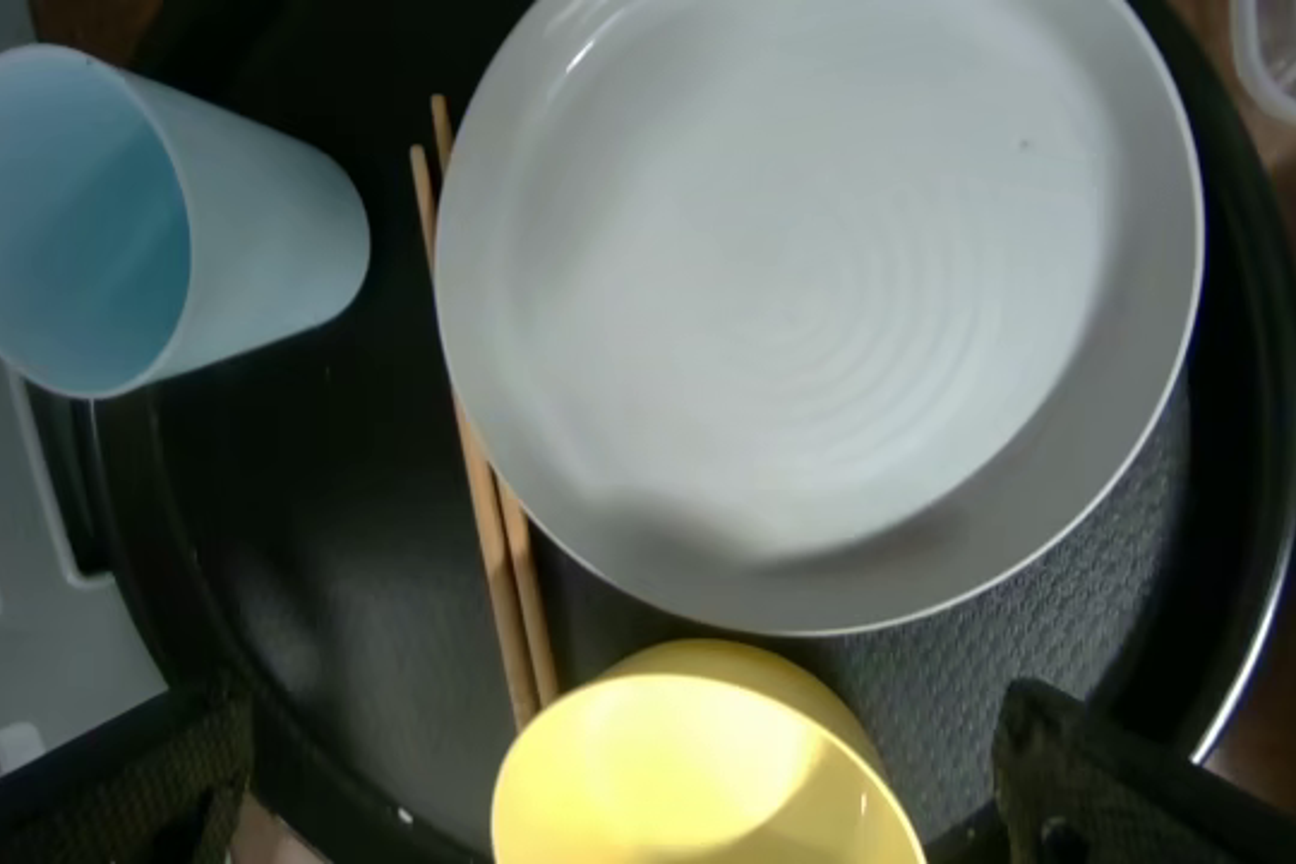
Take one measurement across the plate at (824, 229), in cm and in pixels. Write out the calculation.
Real size: about 18.7 cm
Opposite edges: (440, 316), (1191, 316)
Size in the image = 1191 - 440 = 751 px
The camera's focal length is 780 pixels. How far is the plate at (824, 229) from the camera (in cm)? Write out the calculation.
Distance = focal length * real size / size in the image = 780 * 18.7 / 751 = 19.4 cm
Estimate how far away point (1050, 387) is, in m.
0.20
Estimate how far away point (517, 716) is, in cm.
26.5
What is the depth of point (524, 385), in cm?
23.6
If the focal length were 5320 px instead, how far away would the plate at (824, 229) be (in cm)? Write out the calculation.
Distance = focal length * real size / size in the image = 5320 * 18.7 / 751 = 132.5 cm
